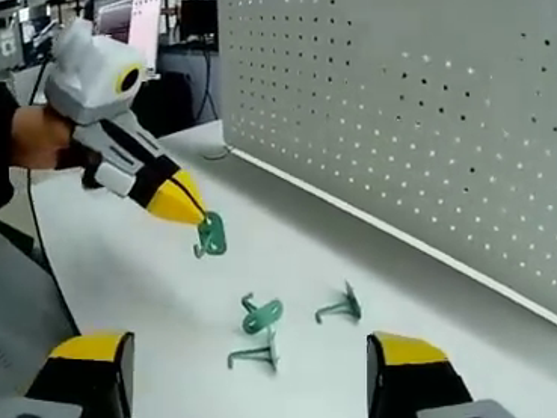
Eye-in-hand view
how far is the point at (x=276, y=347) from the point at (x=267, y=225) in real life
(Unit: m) 0.186
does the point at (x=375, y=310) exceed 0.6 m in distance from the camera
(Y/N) N
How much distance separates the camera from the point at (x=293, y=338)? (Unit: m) 0.283
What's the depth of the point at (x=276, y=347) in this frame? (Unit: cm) 27.4
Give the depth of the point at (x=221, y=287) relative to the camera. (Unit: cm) 33.3
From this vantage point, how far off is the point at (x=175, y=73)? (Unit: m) 2.519
